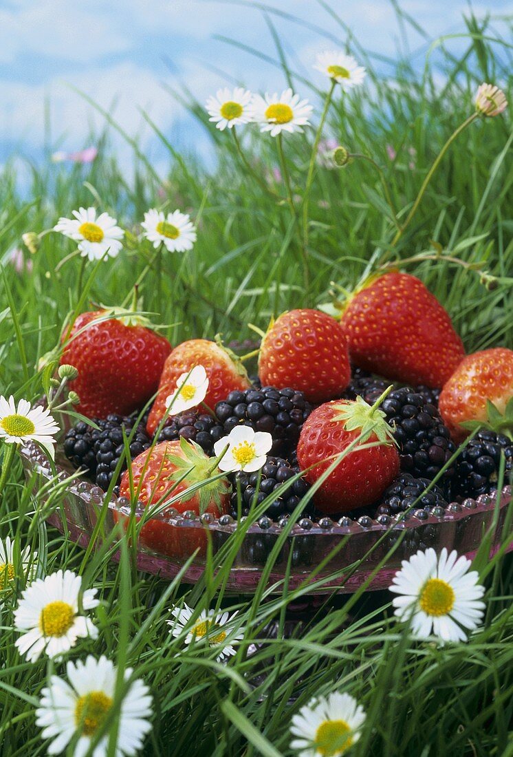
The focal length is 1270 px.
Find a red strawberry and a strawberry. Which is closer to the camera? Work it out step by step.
Red strawberry: at (356, 462), depth ≈ 39.9 cm
Strawberry: at (401, 332), depth ≈ 48.3 cm
Depths: 39.9 < 48.3
Closer: red strawberry
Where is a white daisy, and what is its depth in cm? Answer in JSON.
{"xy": [438, 595], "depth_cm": 33.1}
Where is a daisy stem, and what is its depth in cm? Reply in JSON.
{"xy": [313, 165], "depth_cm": 51.6}
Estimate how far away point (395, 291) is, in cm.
48.9
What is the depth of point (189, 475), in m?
0.400
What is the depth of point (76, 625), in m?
0.330
